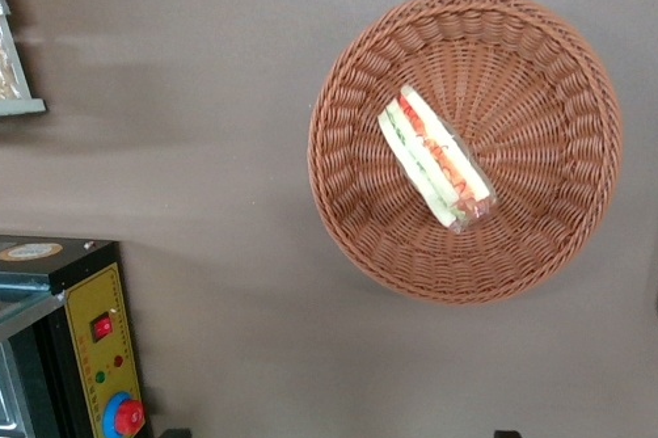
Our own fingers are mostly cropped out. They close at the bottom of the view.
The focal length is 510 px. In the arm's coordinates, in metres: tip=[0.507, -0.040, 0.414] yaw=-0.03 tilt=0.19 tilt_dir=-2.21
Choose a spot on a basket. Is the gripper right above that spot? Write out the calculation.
Basket: pixel (493, 60)
Spot straight below the gripper: (412, 204)
Offset right in the image ≈ 0.076 m
Offset up in the image ≈ 0.140 m
Image right, in the arm's axes = (cos(yaw), sin(yaw)) = (cos(-0.03), sin(-0.03)) = (1.000, -0.030)
Image up, in the arm's axes = (-sin(yaw), cos(yaw)) = (0.030, 1.000)
Move = offset right × image right + offset up × image up = 0.076 × (1.000, -0.030) + 0.140 × (0.030, 1.000) = (0.080, 0.138) m
Target = tip + move = (0.507, -0.040) + (0.080, 0.138) = (0.587, 0.098) m
Distance to move = √(0.080² + 0.138²) = 0.160 m
Lined up (within 0.02 m)? 0.160 ≥ 0.02, so no
